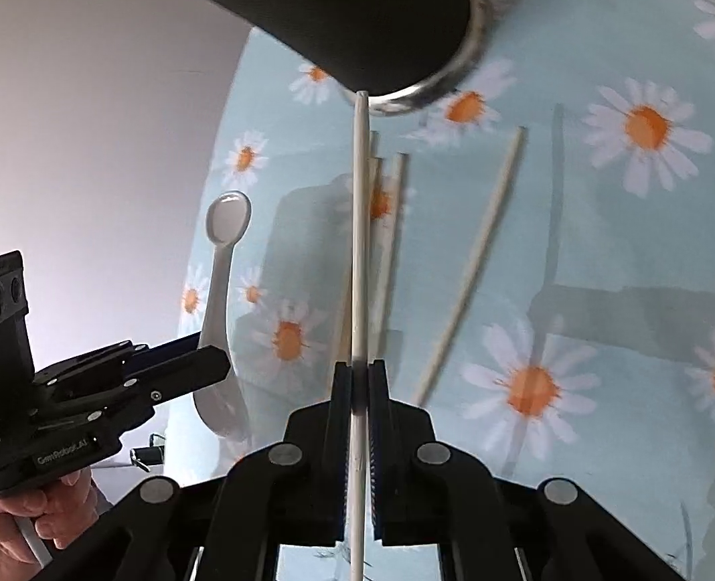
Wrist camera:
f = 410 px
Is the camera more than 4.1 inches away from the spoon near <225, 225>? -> yep
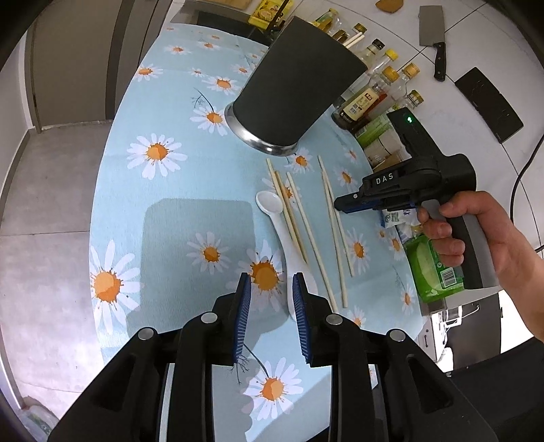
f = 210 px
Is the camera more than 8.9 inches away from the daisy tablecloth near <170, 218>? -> nope
